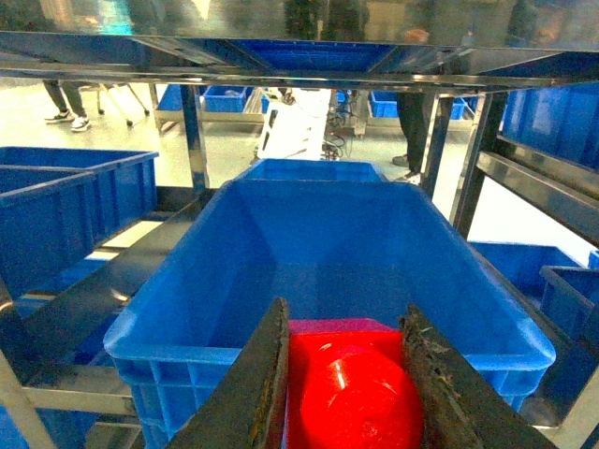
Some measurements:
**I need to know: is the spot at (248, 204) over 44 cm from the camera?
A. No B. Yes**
B

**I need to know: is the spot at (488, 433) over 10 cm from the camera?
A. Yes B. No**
B

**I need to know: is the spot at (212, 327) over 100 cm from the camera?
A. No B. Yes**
A

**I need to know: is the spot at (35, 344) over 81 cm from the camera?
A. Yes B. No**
B

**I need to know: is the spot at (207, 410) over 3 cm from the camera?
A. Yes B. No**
A

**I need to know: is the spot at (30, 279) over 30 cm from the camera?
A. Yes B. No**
A

